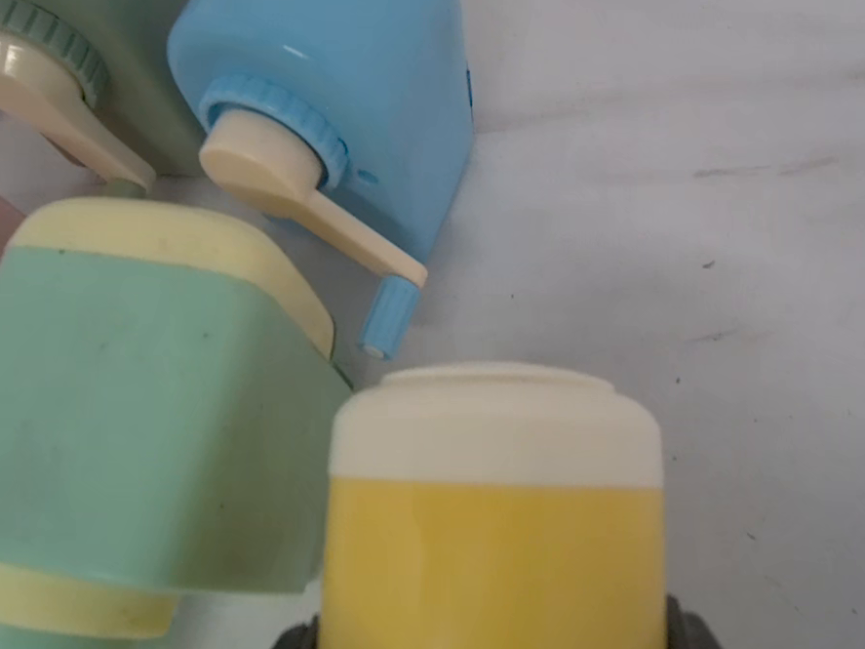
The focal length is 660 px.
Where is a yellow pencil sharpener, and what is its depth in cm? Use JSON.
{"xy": [496, 591], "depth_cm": 7.2}
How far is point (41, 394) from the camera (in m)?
0.109
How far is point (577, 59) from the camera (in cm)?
23.3
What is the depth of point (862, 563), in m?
0.164
